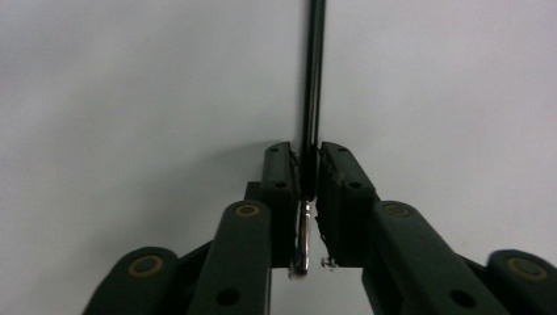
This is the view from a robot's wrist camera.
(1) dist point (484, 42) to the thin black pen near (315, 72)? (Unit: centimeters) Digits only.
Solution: 6.4
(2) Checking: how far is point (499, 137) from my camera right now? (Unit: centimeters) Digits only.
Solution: 11.1
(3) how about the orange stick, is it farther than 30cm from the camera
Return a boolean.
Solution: Orange stick not found
